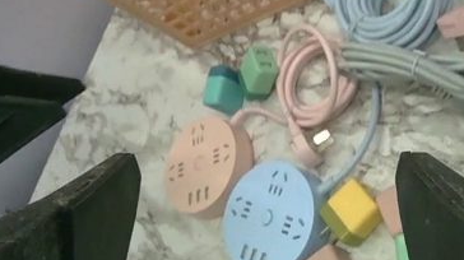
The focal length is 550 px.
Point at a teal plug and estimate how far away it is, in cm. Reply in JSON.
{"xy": [224, 94], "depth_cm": 60.3}
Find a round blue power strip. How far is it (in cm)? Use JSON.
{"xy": [273, 226], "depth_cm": 50.6}
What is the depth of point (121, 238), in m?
0.130
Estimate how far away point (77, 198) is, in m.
0.105
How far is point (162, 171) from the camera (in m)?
0.671
